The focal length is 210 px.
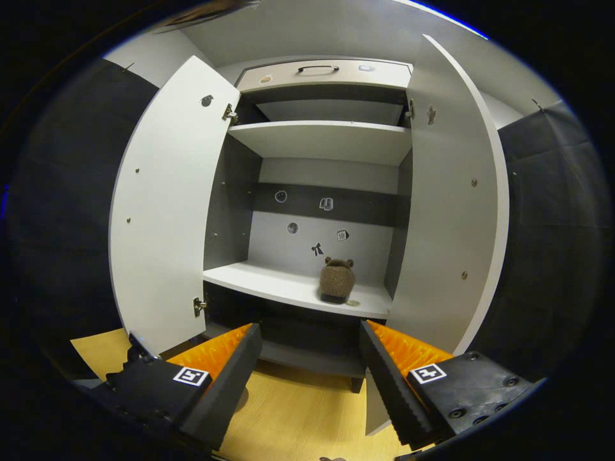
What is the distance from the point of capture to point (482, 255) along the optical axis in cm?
12.9

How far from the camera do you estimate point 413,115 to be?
0.342m

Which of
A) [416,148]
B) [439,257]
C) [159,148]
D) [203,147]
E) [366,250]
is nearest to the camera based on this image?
[439,257]

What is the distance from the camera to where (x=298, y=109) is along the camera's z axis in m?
0.585

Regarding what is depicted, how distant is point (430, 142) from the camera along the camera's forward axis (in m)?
0.268

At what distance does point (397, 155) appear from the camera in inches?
20.49

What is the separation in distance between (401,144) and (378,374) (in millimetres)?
539

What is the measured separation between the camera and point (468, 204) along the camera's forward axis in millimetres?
163

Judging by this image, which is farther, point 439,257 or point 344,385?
point 344,385

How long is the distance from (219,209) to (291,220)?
0.888ft

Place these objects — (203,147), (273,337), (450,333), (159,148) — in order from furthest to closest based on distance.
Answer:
(273,337)
(203,147)
(159,148)
(450,333)

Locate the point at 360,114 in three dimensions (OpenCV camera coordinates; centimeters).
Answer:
(18.0, -44.5, 56.9)

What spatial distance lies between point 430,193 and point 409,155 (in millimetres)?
256

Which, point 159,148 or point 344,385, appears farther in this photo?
point 344,385

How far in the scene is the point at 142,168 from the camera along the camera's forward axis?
26.2cm

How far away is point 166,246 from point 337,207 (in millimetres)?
535

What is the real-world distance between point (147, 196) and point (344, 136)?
474 millimetres

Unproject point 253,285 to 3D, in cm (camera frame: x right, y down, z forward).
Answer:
(-13.2, 15.3, 46.8)

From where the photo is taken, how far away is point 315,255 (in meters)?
0.703

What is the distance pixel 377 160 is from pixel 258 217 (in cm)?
48.2

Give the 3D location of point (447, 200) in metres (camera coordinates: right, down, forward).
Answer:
(0.180, -0.045, 0.216)

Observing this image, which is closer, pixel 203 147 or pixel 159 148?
pixel 159 148

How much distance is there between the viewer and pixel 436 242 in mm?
238
